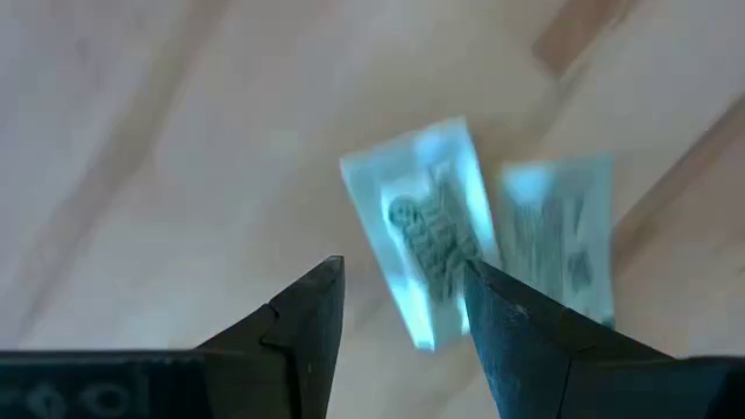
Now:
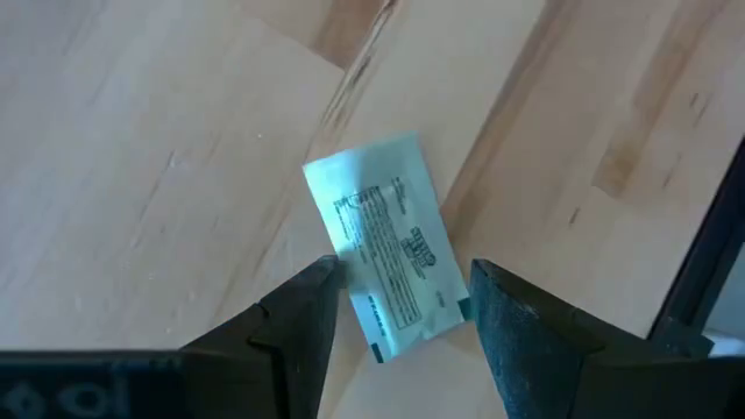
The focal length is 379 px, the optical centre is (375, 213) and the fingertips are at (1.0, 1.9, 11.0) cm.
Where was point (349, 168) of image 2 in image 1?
[541, 182]
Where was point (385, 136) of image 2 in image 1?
[579, 157]
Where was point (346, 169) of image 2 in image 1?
[538, 182]
